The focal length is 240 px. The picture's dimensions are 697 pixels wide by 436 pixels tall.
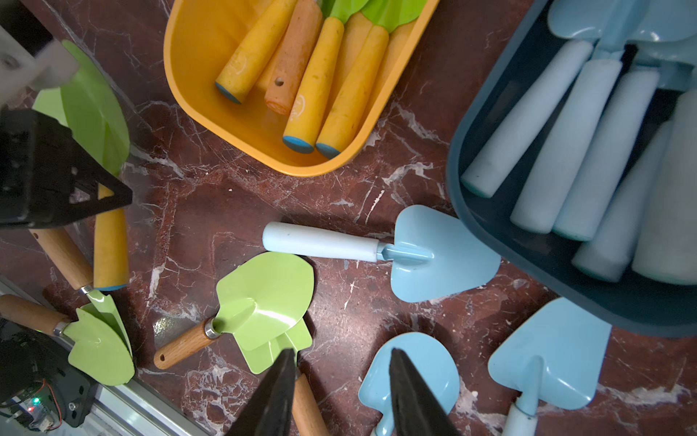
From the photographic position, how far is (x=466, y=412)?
217mm

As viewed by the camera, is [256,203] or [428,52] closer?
[428,52]

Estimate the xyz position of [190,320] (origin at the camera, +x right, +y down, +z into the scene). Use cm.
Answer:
(-16.7, 10.4, 26.9)

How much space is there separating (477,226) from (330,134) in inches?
4.52

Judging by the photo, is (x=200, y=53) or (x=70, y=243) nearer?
(x=200, y=53)

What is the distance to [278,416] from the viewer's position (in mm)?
72

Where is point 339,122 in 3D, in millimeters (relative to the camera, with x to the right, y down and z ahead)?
(-1, -67, 183)

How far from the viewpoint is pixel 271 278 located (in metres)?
0.24

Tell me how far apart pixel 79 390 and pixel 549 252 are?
518 millimetres

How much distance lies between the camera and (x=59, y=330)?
28.8cm

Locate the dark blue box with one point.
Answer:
[603,301]

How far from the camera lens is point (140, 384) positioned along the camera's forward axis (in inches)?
11.46

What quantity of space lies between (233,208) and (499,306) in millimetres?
259

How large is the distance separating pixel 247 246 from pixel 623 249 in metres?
0.30

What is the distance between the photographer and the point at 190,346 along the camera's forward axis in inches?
9.49

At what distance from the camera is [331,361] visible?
0.24 meters

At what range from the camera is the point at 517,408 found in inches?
7.79

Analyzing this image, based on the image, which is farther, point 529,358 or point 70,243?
point 70,243
